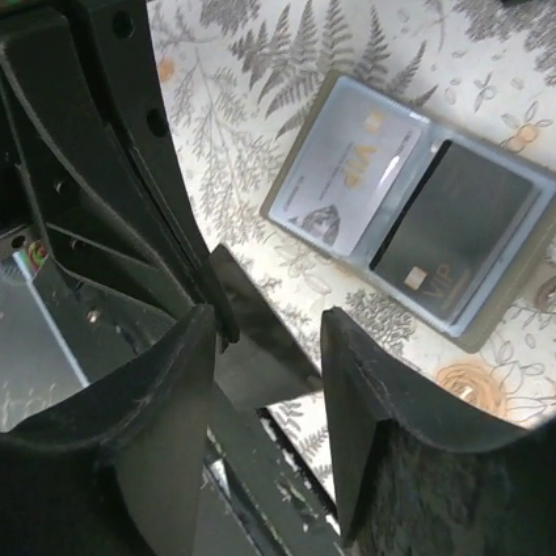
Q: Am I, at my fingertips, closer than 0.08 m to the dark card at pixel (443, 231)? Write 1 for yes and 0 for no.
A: 0
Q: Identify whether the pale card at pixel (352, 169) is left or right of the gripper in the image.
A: right
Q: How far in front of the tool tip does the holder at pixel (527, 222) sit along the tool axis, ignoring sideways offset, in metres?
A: 0.112 m
